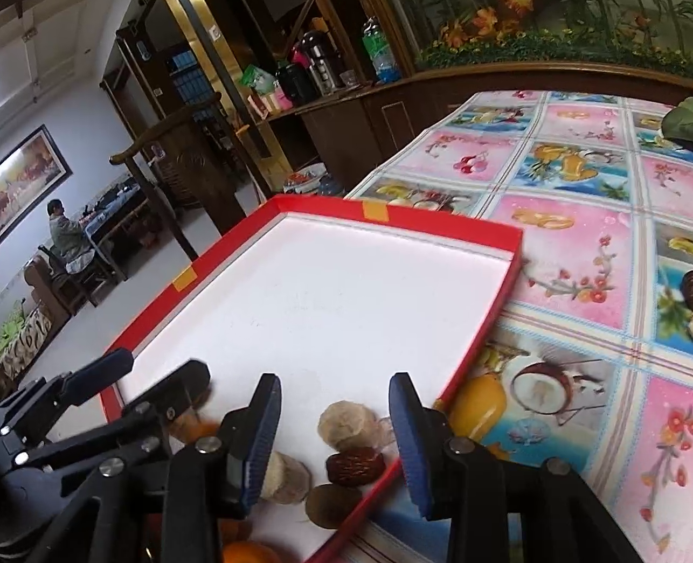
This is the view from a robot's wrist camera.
Quick one: point [379, 392] nearer the lens than point [289, 372]? -> Yes
Report the depth difference of point [383, 262] with respect to point [235, 506]. Reply in plain English. -> 0.189 metres more distance.
Please compute the straight-line distance between point [172, 61] and point [348, 376]. Reply in plain English. -> Around 5.551 metres.
